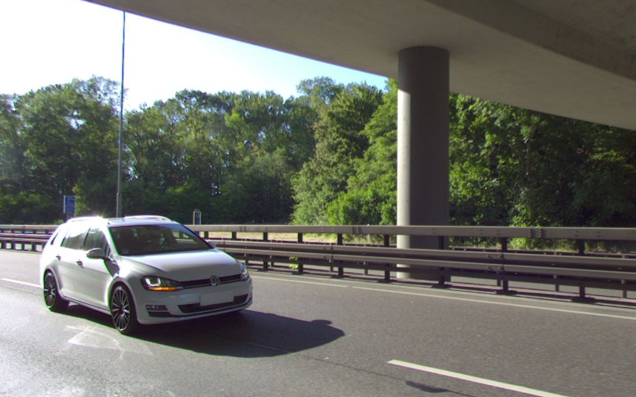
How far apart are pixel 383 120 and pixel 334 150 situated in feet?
29.2

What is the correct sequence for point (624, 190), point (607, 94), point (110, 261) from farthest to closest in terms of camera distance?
1. point (624, 190)
2. point (607, 94)
3. point (110, 261)

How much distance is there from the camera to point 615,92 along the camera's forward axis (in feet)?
48.5

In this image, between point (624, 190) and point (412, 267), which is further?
point (624, 190)

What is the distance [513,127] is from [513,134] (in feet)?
1.26

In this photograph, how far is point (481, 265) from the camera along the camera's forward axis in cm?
887

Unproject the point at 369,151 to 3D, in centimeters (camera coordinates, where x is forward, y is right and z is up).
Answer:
(4941, 501, 431)

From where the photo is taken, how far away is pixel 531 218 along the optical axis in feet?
86.1

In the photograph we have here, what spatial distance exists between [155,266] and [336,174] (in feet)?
142

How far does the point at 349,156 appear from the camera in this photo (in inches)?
1990

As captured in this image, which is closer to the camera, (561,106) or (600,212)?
(561,106)

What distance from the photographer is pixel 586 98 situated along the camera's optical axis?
1567cm

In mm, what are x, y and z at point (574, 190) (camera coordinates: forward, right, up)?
(25130, 12822, 403)

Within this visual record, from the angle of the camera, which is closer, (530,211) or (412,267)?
(412,267)

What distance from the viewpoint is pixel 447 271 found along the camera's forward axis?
9.63m

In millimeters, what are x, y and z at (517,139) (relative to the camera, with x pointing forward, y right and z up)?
(25334, 9956, 2860)

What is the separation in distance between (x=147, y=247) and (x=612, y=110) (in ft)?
51.5

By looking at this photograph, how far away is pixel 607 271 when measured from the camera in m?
7.46

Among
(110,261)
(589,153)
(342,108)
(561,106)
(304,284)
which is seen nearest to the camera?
(110,261)

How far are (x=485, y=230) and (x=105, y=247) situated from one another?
6566 millimetres

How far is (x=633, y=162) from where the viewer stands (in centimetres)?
2873

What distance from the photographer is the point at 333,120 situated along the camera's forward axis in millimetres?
52817

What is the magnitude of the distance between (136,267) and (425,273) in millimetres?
5272
